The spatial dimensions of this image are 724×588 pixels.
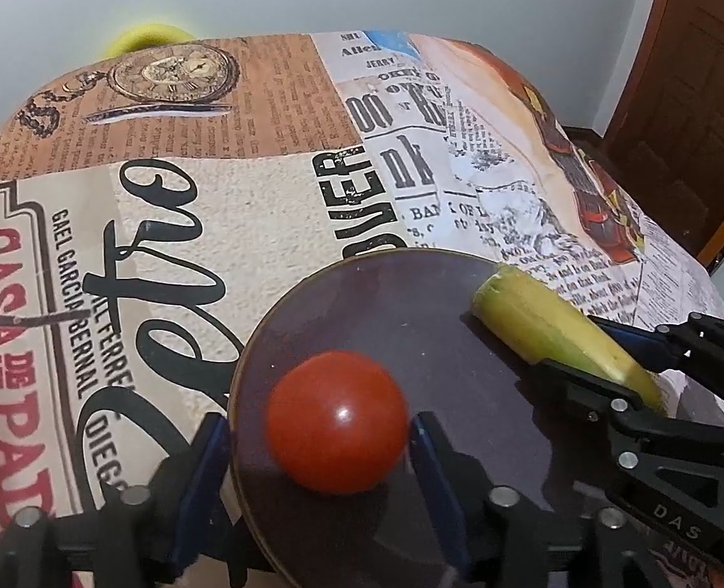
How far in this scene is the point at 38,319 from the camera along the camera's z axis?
0.542ft

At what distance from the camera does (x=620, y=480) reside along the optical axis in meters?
0.093

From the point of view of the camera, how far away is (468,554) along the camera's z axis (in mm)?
60

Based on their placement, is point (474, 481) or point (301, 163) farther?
point (301, 163)

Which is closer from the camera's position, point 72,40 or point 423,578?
point 423,578

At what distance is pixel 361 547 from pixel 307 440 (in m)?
0.052

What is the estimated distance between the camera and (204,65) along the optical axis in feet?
1.054

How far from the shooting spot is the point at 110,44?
0.731m

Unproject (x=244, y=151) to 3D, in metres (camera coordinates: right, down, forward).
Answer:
(-0.087, -0.111, 0.274)

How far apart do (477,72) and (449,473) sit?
415 mm

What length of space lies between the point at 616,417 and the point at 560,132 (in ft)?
1.234

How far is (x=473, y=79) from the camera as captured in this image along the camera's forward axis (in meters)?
0.354

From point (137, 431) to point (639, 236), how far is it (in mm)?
394

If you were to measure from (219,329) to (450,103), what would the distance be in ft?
0.964

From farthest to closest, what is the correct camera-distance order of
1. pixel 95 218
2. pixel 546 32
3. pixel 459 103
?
pixel 546 32 > pixel 459 103 > pixel 95 218

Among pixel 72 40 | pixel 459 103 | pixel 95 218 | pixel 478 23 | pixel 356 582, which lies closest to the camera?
pixel 356 582

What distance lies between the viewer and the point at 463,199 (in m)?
0.267

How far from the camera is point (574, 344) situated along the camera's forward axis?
15.3cm

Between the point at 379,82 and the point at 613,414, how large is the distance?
1.109 feet

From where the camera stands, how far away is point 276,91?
0.323m

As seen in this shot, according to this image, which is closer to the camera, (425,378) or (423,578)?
(423,578)

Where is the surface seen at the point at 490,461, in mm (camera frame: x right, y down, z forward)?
(57, 71, 151)

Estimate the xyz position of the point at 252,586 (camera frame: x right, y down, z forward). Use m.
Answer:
(-0.037, 0.105, 0.106)
